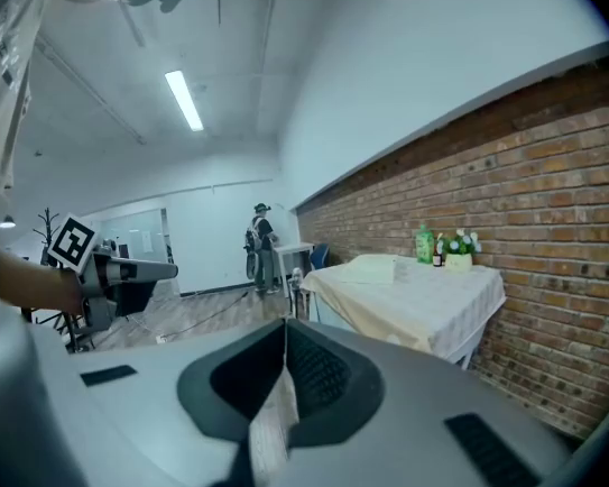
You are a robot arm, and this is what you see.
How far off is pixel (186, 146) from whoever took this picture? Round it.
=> About 2.9 m
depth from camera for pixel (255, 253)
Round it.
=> About 2.9 m
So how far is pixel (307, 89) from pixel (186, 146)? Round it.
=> About 2.9 m
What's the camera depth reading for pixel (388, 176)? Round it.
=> About 1.1 m
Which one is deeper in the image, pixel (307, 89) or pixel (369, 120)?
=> Pixel (307, 89)
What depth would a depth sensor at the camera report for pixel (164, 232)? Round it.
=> About 2.9 m
